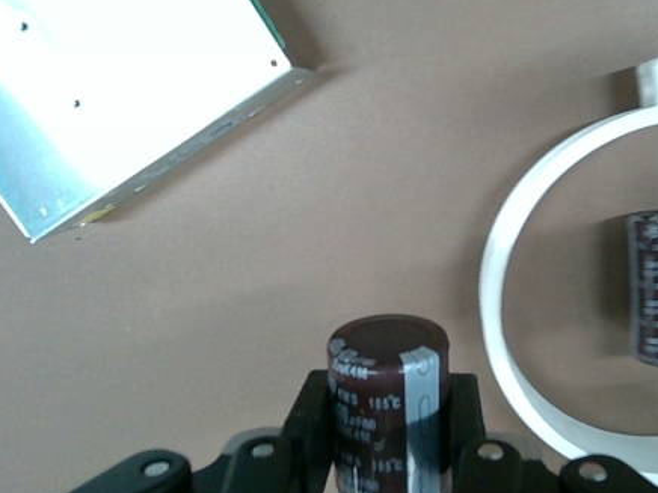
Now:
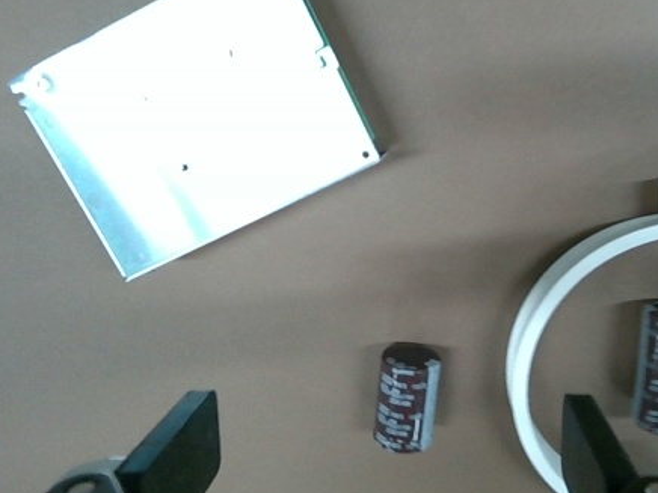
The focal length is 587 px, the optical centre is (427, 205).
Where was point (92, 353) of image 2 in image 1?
[26, 337]
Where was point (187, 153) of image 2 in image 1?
[77, 85]
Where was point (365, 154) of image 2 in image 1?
[274, 63]
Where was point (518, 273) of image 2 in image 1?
[481, 197]
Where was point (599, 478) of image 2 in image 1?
on the gripper
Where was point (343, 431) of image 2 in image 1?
hidden
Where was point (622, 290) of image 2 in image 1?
[604, 204]
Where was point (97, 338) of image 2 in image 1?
[29, 320]
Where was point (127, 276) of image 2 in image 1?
[31, 237]
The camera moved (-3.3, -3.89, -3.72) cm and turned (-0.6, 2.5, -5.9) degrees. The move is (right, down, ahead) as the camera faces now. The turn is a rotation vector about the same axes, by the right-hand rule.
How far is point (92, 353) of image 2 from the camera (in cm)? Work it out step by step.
Match in image 1: (26, 337)
Lens distortion: small
With the camera's turn undone = (26, 337) rotated by (0.6, -2.5, 5.9) degrees = (-24, 290)
Parallax in x = -24 - 92 = -116 px
Pixels from centre = -24 - 427 = -451 px
Depth = (focal length * move right - pixels from centre * move ahead) / parallax = (587 * (-3.3) - (-451) * (-3.72)) / (-116) = (-1937.1 - 1677.72) / (-116) = -3614.82 / (-116) = 31.2 cm
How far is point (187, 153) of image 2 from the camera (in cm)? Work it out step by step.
Match in image 1: (77, 85)
Lens distortion: small
With the camera's turn undone = (77, 85) rotated by (0.6, -2.5, 5.9) degrees = (56, 37)
Parallax in x = 56 - 187 = -131 px
Pixels from centre = 56 - 427 = -371 px
Depth = (focal length * move right - pixels from centre * move ahead) / parallax = (587 * (-3.3) - (-371) * (-3.72)) / (-131) = (-1937.1 - 1380.12) / (-131) = -3317.22 / (-131) = 25.3 cm
